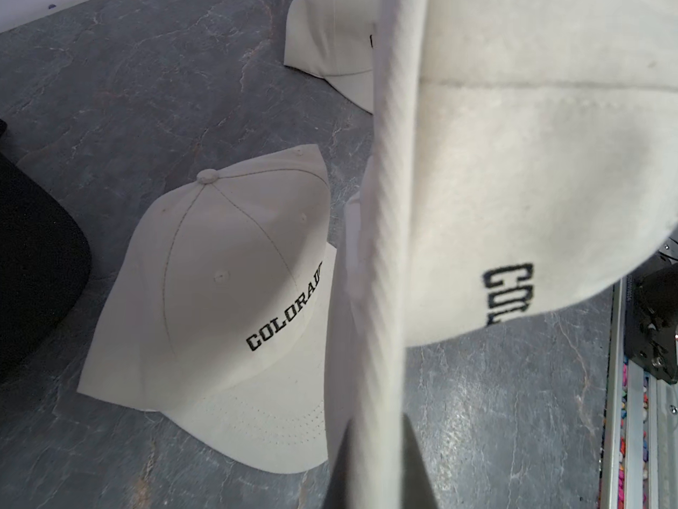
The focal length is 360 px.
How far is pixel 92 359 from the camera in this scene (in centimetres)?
27.6

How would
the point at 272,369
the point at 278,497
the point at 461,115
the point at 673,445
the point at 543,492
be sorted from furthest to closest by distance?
the point at 673,445 > the point at 543,492 > the point at 272,369 > the point at 278,497 > the point at 461,115

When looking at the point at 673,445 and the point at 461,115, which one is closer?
the point at 461,115

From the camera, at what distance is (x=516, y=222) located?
0.253ft

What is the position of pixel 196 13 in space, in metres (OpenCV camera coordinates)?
(-0.175, -0.282, 0.449)

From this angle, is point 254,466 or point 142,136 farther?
point 142,136

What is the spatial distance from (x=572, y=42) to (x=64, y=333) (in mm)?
334

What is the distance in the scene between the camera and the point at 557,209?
0.08 metres

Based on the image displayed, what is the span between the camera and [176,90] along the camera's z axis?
392 millimetres

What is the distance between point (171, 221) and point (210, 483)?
0.556 ft

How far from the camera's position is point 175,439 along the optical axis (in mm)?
271

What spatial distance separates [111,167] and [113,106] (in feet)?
0.23

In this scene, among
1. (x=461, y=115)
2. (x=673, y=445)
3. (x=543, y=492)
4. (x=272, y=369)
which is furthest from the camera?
(x=673, y=445)

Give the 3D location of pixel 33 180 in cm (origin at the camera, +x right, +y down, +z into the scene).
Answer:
(-24.9, -5.9, 31.6)

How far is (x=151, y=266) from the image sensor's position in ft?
0.76

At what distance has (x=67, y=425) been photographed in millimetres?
260

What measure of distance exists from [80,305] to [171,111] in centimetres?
19.6

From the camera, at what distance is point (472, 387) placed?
0.35 metres

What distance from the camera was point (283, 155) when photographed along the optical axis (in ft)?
0.93

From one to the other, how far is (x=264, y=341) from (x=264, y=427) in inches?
2.61

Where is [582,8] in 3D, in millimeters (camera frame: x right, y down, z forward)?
(46, -44, 63)

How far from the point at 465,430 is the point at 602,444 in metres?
0.17

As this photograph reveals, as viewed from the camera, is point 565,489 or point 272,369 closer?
point 272,369
